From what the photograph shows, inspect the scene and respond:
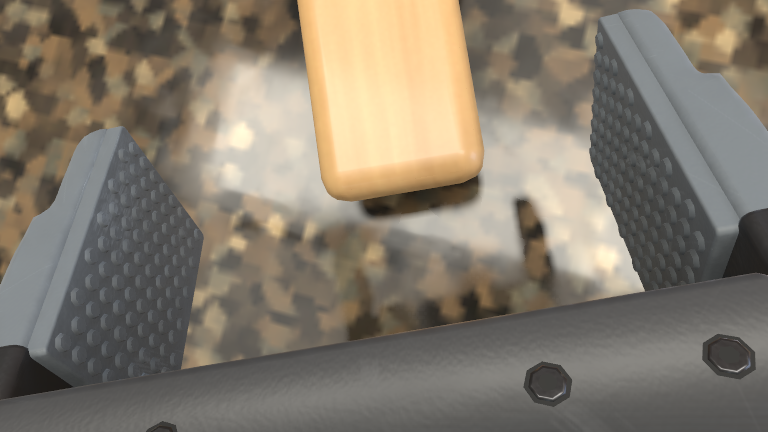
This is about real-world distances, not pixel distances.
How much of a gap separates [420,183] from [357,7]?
0.06m

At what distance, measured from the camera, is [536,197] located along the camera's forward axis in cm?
22.6

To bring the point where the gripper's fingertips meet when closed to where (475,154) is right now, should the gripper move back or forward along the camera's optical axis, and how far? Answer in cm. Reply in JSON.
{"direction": "forward", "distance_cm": 6.1}

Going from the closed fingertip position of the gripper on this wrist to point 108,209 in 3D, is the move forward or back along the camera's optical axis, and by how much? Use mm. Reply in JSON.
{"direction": "back", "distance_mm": 19}

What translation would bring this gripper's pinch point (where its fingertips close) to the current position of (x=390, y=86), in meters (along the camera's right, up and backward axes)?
(0.005, 0.026, -0.065)

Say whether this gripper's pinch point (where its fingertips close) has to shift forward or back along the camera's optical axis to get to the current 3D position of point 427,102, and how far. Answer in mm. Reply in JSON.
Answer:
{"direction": "forward", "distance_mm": 63}

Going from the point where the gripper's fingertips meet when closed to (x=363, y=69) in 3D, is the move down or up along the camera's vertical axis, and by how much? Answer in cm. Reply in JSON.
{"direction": "up", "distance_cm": 3.2}

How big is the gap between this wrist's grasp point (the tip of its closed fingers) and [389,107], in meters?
0.07

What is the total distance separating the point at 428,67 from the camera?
194 millimetres

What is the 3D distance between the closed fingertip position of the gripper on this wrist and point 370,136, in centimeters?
6.5

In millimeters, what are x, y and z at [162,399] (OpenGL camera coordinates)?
(-26, -22, -70)

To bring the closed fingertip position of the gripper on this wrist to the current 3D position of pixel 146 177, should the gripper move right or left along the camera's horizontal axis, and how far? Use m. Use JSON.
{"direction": "left", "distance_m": 0.048}

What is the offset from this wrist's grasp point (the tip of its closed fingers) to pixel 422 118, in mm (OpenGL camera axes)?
(15, 15, -62)

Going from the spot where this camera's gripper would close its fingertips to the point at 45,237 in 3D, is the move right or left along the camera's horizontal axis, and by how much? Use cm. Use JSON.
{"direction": "left", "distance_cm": 5.6}

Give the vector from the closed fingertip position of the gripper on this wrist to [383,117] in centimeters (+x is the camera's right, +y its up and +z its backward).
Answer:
(0.3, 1.6, -6.4)

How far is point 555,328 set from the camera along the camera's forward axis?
0.07 metres

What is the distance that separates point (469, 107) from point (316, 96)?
0.168 ft

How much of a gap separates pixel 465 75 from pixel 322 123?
0.05 metres

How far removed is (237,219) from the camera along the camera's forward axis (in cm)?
24.3

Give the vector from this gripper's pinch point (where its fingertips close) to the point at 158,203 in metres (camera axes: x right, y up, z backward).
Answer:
(-0.046, -0.013, 0.000)
